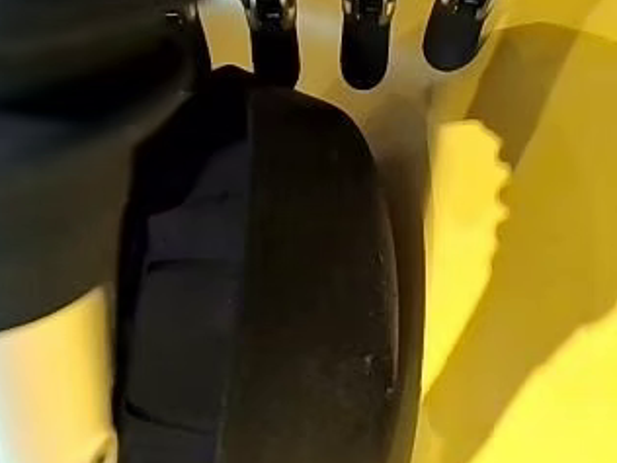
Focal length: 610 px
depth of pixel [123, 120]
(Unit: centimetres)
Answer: 5.7cm
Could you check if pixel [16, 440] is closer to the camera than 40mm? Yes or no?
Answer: no
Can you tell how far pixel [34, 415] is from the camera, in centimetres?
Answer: 7.6cm
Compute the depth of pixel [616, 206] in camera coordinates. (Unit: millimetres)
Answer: 140mm
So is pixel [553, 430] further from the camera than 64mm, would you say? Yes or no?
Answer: yes
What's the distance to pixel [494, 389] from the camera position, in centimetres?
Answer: 15.7cm
